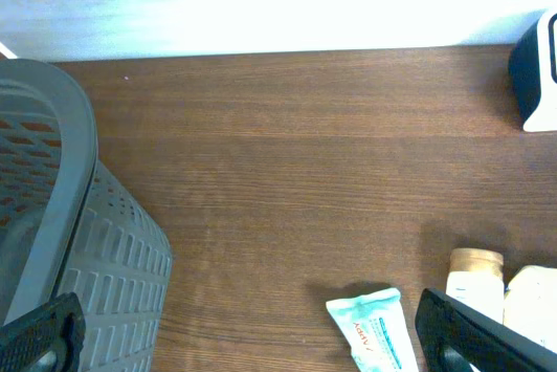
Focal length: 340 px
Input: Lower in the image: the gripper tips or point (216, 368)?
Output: In the image, point (216, 368) appears lower than the gripper tips.
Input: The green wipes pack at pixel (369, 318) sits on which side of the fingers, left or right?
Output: Right for the green wipes pack at pixel (369, 318).
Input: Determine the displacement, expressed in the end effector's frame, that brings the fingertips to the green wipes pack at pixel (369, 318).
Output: The fingertips will meet the green wipes pack at pixel (369, 318) after a gripper-frame move of 12.3 cm right, 20.9 cm down and 19.3 cm forward.
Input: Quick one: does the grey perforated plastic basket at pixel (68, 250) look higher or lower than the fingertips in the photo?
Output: In the photo, the grey perforated plastic basket at pixel (68, 250) appears higher than the fingertips.
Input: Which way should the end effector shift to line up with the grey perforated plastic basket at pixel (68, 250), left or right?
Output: It's left for the grey perforated plastic basket at pixel (68, 250).
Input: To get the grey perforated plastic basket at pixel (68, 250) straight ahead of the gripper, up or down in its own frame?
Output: To aim directly at the grey perforated plastic basket at pixel (68, 250), the end effector must shift, in its own frame, down.
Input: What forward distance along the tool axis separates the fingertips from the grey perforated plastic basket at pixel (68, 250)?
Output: Approximately 6.5 cm.
